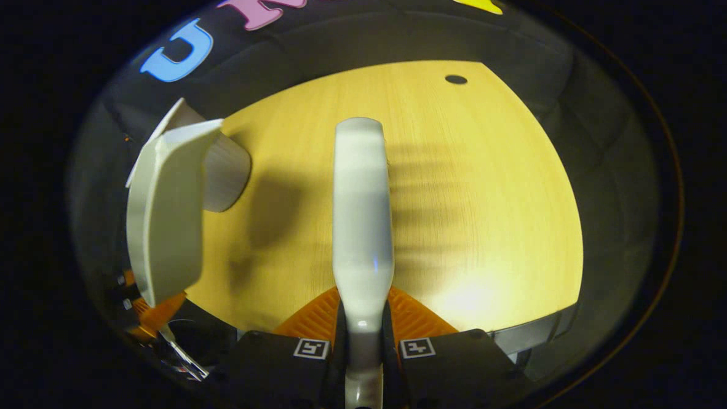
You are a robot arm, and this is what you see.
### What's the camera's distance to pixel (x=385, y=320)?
89 millimetres.

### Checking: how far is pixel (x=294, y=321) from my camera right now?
86 millimetres.

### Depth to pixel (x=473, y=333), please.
61 millimetres.

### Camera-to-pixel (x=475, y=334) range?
59 millimetres.

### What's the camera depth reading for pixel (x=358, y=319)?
89 millimetres.

